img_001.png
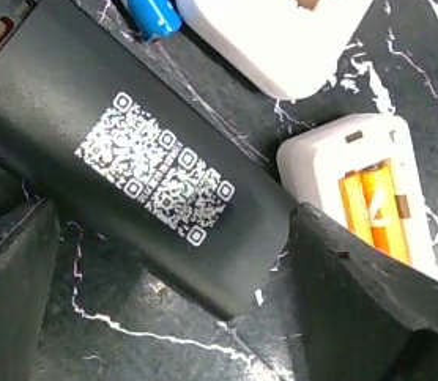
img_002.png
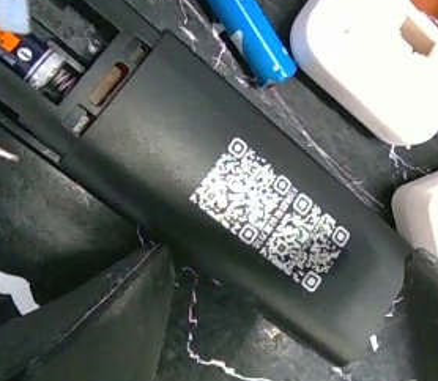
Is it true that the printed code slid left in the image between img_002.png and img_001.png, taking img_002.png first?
yes
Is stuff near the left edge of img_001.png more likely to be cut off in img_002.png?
no
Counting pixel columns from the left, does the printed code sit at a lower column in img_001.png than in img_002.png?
yes
